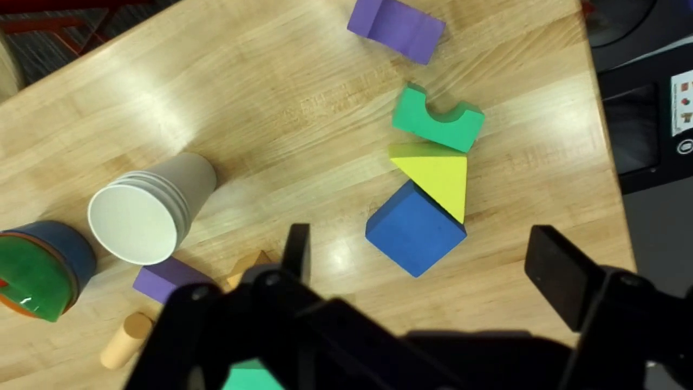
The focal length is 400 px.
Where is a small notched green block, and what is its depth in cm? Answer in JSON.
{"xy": [451, 129], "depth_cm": 35.8}
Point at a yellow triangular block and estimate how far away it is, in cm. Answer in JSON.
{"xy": [434, 164], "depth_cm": 37.3}
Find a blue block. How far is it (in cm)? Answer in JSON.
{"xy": [414, 232], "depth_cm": 40.6}
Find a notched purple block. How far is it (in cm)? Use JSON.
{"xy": [386, 20], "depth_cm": 33.9}
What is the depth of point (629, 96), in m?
0.840
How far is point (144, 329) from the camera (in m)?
0.534
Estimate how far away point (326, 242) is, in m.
0.467
